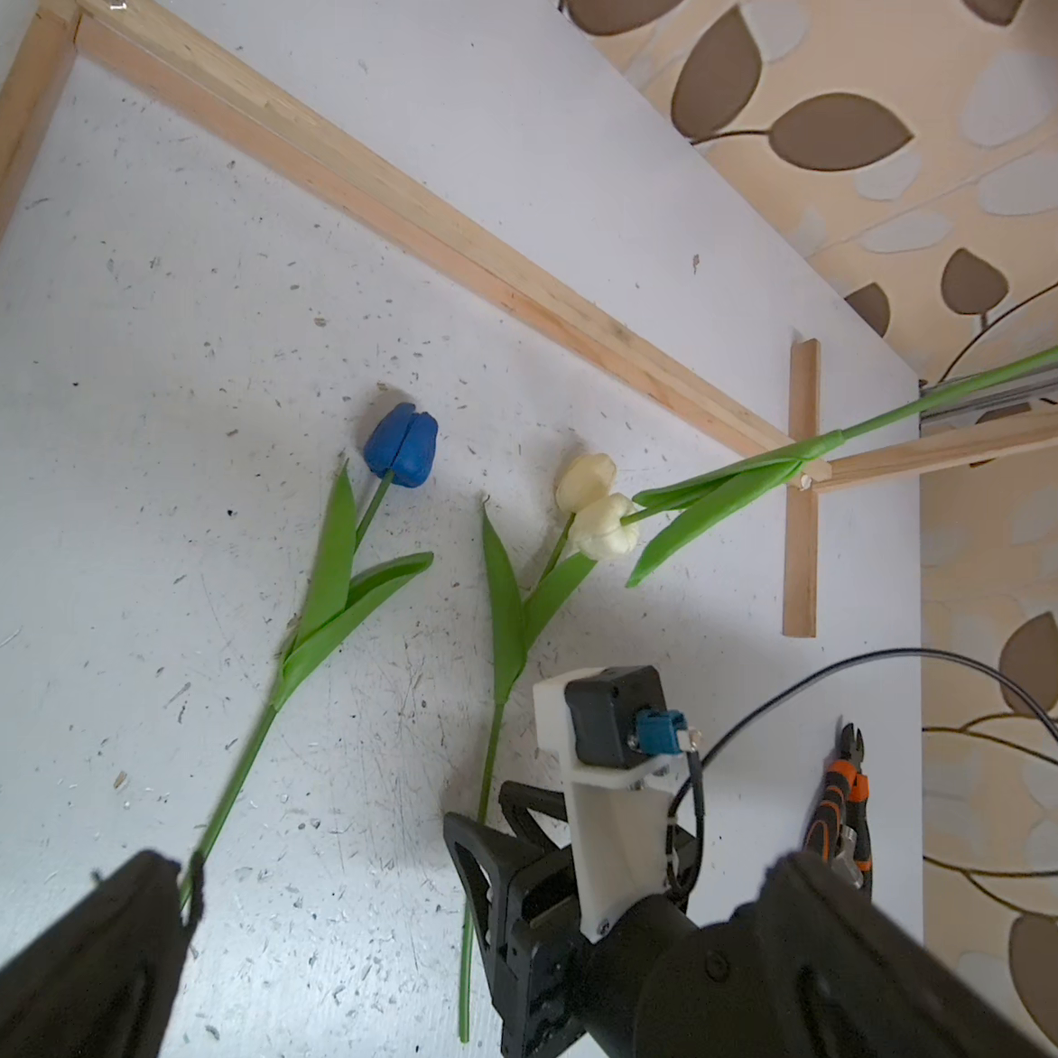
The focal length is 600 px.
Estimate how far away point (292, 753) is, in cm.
29.4
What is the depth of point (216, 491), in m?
0.288
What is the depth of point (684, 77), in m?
0.517
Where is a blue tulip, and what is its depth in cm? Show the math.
Location: (403, 438)
Endpoints: (390, 471), (425, 412)
Apparent size = sqrt((425 - 390)**2 + (471 - 412)**2) = 69 px
Actual size ~ 3.6 cm
Depth = focal length * actual size / apparent size = 600 * 3.6 / 69 = 31.3 cm
